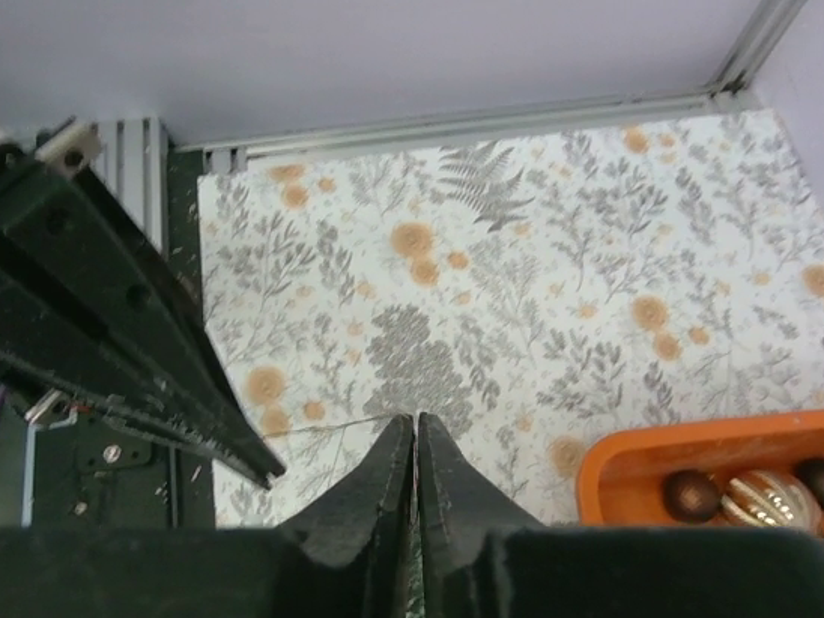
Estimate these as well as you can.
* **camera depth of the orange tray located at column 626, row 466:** 500 mm
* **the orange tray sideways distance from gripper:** Right by 179 mm
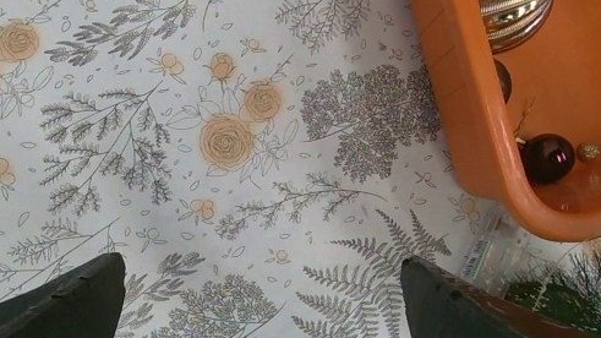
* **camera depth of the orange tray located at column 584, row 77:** 397 mm
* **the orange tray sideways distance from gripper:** Right by 268 mm
